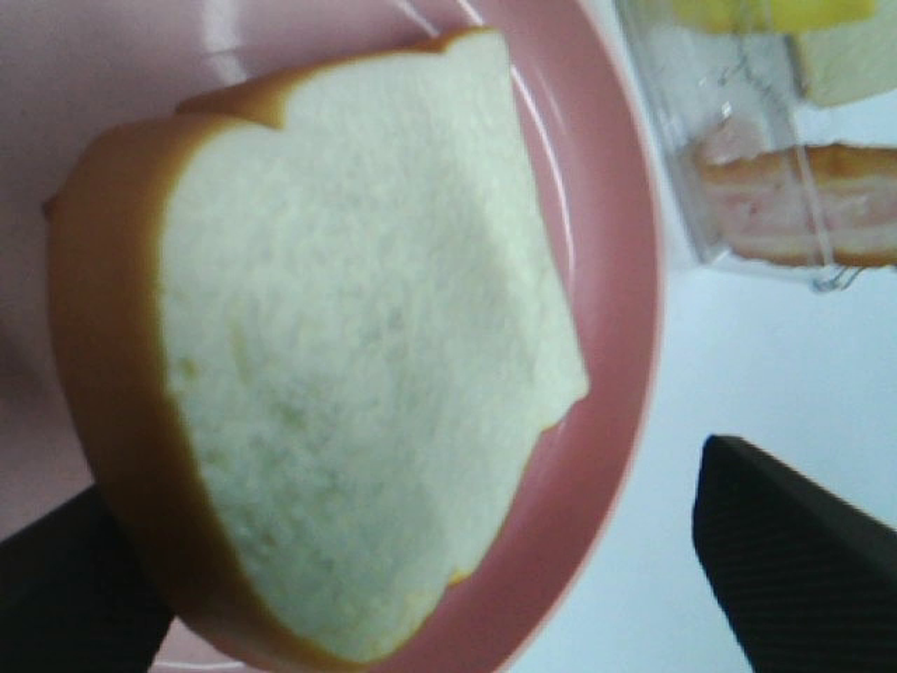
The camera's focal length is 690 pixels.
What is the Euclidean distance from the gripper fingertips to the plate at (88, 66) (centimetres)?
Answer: 10.6 cm
